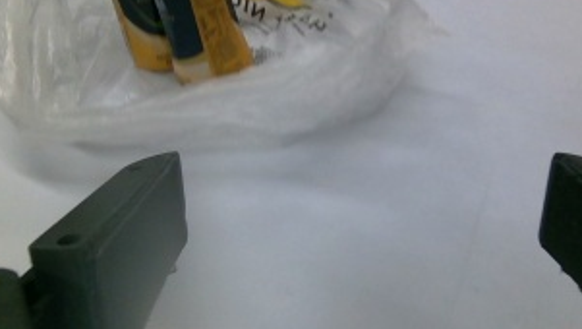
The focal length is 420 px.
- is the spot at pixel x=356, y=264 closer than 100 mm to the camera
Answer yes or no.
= no
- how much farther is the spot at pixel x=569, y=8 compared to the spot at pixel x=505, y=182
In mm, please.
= 120
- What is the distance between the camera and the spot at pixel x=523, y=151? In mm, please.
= 227
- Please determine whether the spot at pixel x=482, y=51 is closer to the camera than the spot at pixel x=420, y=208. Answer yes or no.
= no
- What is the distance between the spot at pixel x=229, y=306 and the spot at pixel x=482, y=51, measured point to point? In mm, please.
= 256
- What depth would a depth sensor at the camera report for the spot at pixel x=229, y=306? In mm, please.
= 191
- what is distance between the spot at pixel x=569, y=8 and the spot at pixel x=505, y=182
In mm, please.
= 224
